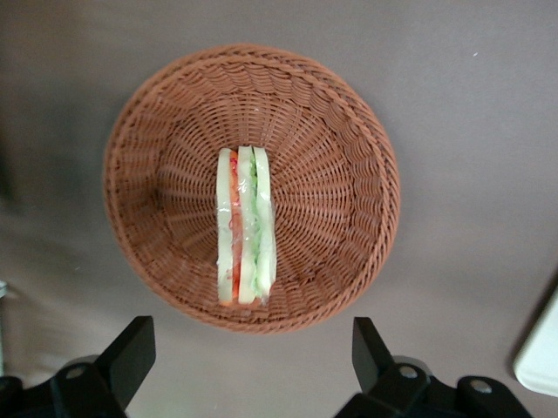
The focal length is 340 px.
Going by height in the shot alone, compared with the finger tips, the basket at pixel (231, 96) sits higher.
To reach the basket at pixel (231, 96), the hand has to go left.
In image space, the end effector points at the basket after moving up.
